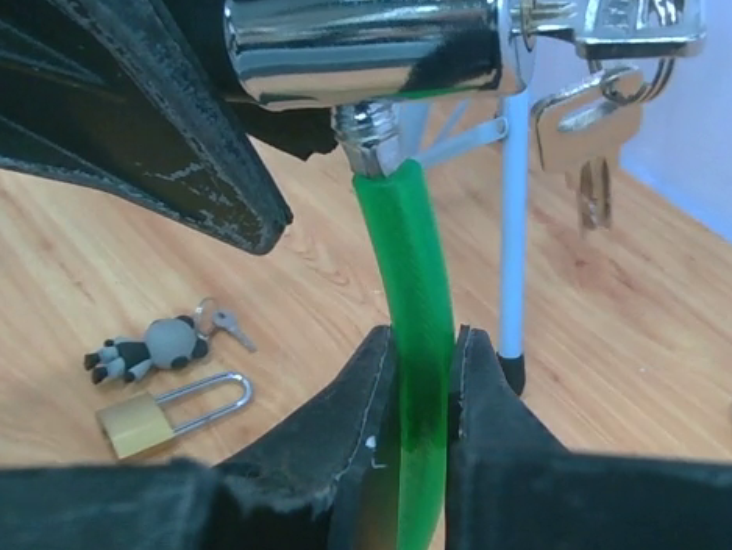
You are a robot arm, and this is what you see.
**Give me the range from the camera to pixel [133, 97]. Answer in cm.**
10.1 centimeters

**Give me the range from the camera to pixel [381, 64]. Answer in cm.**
8.7 centimeters

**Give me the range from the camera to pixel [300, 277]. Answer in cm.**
43.5 centimeters

